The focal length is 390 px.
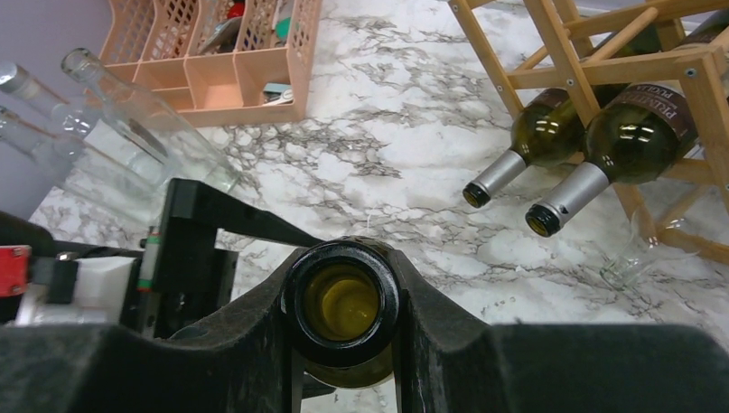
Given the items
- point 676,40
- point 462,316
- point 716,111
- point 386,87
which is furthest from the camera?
point 386,87

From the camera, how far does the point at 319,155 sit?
1.882 ft

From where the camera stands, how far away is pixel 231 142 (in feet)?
2.01

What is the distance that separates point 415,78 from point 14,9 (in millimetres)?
597

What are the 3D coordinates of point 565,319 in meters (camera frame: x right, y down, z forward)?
(0.222, 0.125, 0.429)

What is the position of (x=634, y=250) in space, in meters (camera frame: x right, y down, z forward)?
(0.307, 0.050, 0.440)

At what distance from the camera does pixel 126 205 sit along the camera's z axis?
535 mm

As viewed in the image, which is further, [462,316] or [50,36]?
[50,36]

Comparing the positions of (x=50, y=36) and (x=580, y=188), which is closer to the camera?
(x=580, y=188)

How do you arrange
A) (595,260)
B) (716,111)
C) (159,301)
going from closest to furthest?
(159,301), (716,111), (595,260)

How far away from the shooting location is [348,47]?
64.5cm

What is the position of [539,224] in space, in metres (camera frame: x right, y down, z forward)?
(0.147, 0.015, 0.327)

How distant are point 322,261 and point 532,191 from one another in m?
0.44

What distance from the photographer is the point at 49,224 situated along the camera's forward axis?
622mm

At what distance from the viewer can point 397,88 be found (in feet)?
1.95

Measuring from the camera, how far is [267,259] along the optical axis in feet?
1.72

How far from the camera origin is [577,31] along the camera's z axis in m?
0.43

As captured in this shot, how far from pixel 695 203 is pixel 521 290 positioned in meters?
0.20

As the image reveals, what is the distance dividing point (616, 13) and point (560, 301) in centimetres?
31.4

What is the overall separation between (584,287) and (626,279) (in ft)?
0.15

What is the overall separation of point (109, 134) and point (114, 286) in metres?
0.41

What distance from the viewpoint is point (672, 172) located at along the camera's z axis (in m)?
0.34

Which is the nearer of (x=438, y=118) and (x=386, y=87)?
(x=438, y=118)
